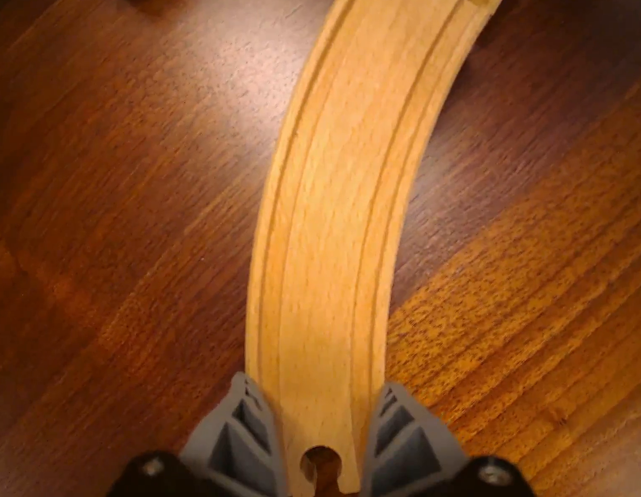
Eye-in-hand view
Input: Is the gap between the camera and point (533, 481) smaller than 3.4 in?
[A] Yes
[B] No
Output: B
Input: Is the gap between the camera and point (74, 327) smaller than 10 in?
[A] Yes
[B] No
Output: A
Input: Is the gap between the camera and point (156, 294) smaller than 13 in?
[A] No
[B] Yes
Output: B
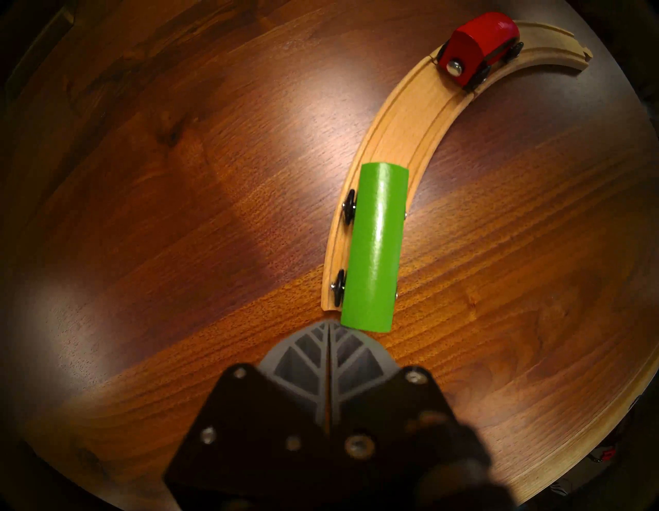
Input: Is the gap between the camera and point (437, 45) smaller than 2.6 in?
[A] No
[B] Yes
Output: A
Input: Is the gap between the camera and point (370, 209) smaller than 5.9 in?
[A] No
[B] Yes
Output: B
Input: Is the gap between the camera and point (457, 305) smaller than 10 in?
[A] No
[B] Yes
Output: B
